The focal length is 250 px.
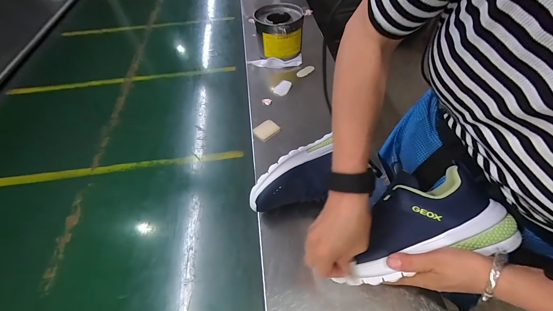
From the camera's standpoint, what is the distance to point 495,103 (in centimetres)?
20.6

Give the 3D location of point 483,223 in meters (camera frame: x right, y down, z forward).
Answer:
(0.240, 0.079, 0.289)

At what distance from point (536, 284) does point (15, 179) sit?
0.884 meters

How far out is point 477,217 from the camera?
0.960ft

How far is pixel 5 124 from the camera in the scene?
75.4cm

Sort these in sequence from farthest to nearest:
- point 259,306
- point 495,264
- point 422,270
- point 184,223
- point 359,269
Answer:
1. point 184,223
2. point 259,306
3. point 359,269
4. point 422,270
5. point 495,264

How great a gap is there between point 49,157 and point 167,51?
75.4cm

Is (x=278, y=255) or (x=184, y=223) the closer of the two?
(x=278, y=255)

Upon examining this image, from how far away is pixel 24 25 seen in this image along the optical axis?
0.894 m

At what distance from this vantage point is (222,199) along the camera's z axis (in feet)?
1.718

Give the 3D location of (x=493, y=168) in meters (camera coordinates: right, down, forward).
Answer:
(0.213, 0.012, 0.243)

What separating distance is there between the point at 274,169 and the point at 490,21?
303 millimetres

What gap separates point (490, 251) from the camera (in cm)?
27.8

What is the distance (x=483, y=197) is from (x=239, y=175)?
425 millimetres

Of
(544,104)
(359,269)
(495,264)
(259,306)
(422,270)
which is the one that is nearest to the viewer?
(544,104)

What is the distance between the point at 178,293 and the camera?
1.356 feet

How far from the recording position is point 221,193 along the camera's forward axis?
0.533 metres

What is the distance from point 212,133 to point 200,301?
373 millimetres

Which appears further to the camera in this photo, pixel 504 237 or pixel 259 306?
pixel 259 306

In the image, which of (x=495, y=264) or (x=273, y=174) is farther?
(x=273, y=174)

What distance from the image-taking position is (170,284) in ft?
1.383

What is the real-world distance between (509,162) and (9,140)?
1179 millimetres

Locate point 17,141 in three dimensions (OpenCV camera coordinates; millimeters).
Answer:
(-818, -44, 783)
